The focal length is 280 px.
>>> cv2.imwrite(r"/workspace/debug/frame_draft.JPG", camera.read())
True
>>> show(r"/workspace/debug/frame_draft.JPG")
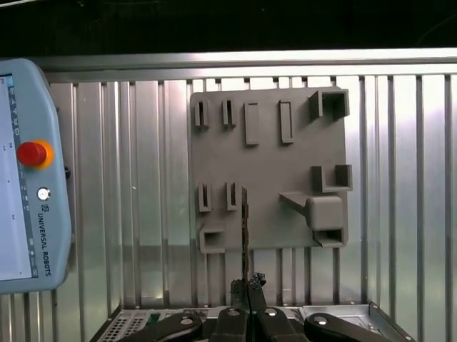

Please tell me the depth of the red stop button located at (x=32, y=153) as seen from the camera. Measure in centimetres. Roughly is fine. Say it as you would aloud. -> thirty-three centimetres
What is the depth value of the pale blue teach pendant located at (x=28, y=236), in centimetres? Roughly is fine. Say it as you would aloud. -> thirty-six centimetres
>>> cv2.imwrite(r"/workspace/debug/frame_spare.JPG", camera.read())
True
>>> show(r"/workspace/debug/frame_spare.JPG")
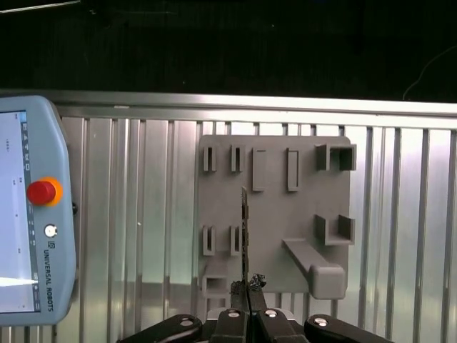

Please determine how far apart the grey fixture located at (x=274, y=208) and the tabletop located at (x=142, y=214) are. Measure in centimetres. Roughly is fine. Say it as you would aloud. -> eighteen centimetres
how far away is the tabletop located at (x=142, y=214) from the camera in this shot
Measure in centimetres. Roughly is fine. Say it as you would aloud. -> forty centimetres
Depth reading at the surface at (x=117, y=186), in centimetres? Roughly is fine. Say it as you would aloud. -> thirty-nine centimetres
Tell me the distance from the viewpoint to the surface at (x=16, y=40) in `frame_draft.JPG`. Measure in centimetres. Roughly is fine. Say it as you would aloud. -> one hundred sixteen centimetres
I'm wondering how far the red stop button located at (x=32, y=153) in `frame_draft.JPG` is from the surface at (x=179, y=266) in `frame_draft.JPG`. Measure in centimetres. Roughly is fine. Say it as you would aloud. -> twenty-three centimetres
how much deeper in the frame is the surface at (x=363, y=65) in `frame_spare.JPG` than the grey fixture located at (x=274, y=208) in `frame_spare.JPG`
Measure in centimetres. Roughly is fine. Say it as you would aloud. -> seventy-seven centimetres
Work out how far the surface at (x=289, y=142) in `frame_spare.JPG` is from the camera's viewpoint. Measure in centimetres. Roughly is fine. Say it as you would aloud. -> thirty-nine centimetres
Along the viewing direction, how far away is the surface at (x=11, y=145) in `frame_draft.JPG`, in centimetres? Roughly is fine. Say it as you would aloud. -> thirty-five centimetres
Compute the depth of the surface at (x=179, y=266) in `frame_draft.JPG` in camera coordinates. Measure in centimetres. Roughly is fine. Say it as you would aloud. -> thirty-nine centimetres
